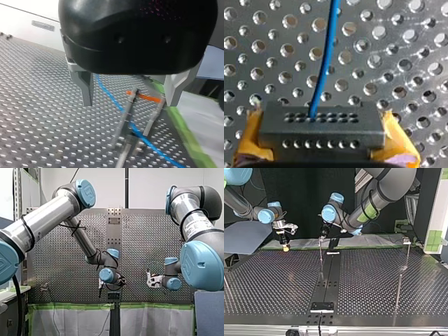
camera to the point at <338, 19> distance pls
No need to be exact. 23 cm
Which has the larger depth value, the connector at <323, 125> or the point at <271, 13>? the point at <271, 13>
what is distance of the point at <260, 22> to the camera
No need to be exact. 23 cm
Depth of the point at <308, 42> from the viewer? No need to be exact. 24 cm
